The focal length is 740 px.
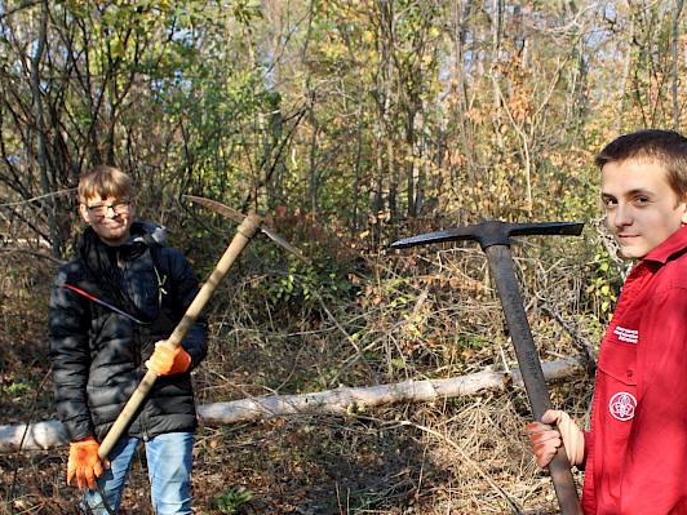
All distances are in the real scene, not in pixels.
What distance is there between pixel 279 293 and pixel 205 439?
1.89 metres

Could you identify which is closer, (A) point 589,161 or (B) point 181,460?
(B) point 181,460

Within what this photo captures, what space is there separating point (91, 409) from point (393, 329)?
2.84 metres

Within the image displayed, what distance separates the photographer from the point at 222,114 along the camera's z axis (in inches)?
284

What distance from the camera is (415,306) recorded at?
550cm

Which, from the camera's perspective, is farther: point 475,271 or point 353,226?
point 353,226

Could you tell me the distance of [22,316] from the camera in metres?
6.57

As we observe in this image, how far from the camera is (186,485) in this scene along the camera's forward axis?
2852 mm

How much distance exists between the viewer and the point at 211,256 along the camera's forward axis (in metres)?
7.13

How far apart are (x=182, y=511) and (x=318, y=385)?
8.88 feet

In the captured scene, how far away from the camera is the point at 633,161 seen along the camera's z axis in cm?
162

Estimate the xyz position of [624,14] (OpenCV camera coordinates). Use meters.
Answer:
(2.82, -2.44, 7.18)

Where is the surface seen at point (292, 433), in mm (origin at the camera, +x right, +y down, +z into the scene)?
(-329, 1153, 4901)

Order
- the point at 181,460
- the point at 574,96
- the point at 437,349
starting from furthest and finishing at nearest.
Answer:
the point at 574,96 → the point at 437,349 → the point at 181,460

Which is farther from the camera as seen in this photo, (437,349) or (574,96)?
(574,96)

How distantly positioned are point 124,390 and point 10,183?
4.04 m

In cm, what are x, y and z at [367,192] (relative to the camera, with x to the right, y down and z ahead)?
(24, -64, 735)

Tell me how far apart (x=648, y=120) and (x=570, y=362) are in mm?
2291

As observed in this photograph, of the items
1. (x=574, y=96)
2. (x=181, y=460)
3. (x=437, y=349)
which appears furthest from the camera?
(x=574, y=96)

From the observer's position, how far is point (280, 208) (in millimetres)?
7031

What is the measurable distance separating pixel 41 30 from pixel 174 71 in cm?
124

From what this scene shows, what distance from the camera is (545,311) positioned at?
16.8ft

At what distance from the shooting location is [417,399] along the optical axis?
4893 mm
